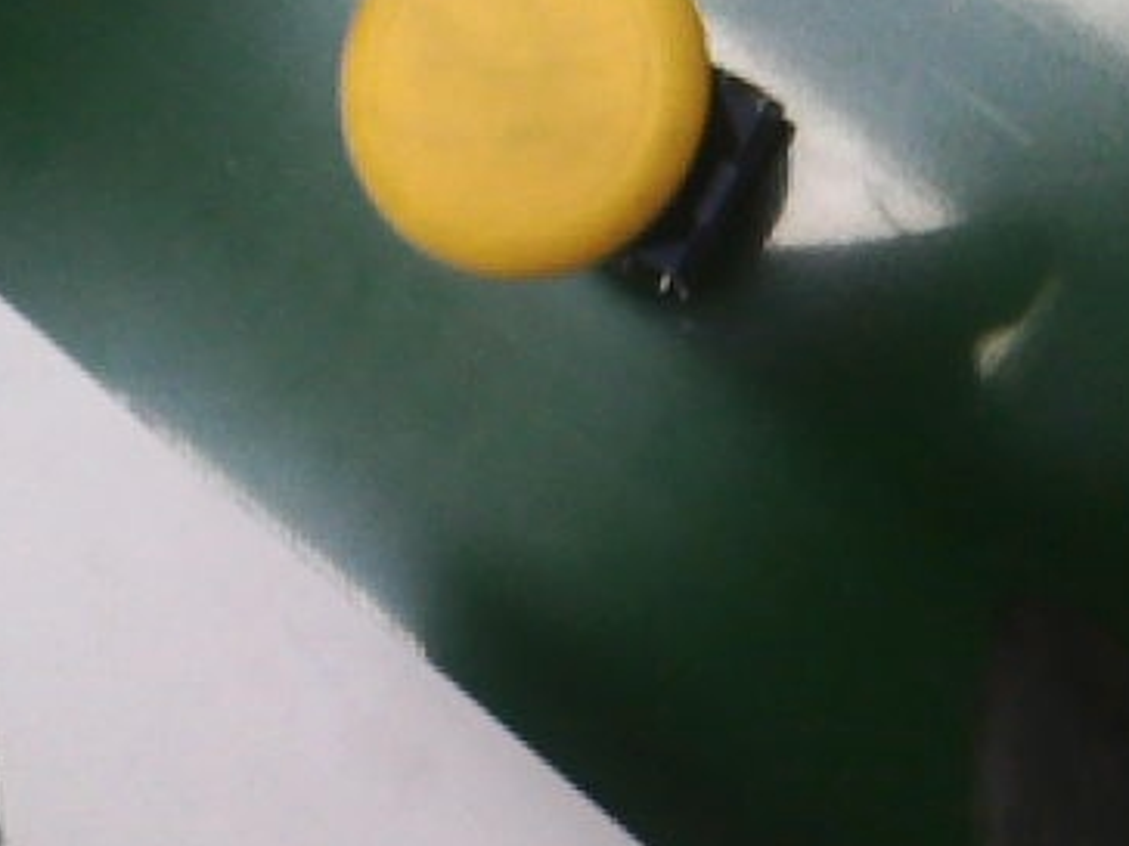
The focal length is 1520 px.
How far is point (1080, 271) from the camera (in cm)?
20.8
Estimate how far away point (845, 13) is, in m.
0.215
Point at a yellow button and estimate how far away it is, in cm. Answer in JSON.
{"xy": [528, 66], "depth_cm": 13.8}
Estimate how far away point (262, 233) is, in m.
0.238
